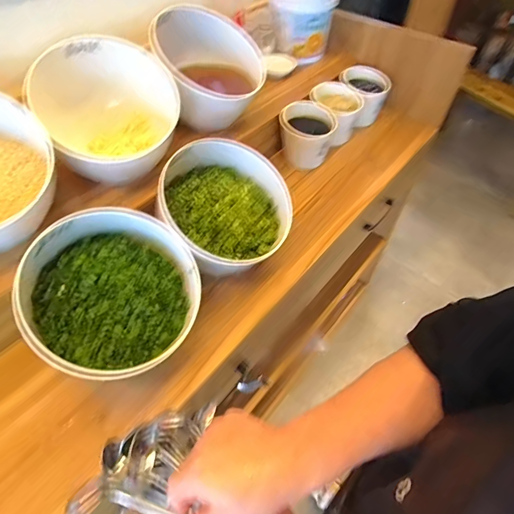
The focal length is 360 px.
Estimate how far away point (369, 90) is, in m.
0.852
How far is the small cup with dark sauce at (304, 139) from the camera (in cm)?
80.2
